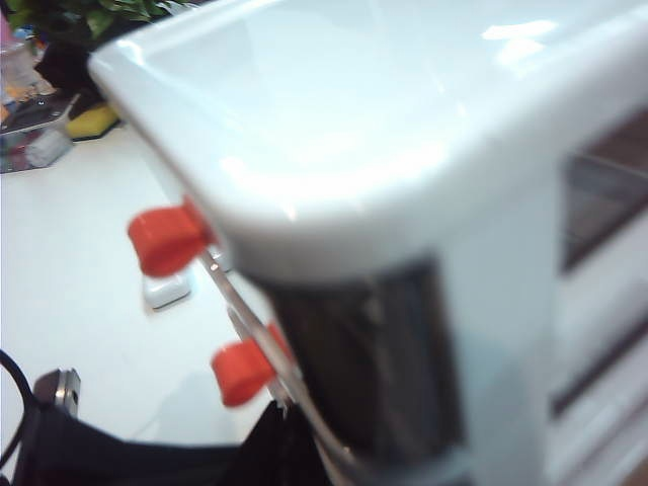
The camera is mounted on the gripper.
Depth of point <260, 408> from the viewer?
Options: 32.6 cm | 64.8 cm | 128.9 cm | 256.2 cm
32.6 cm
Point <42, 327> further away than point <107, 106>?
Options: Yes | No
No
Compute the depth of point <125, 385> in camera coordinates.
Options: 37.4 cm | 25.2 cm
37.4 cm
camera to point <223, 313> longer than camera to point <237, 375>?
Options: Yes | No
Yes
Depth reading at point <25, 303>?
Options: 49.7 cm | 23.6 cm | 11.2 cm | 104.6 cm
49.7 cm
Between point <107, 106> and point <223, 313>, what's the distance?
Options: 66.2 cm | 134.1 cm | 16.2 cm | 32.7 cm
66.2 cm
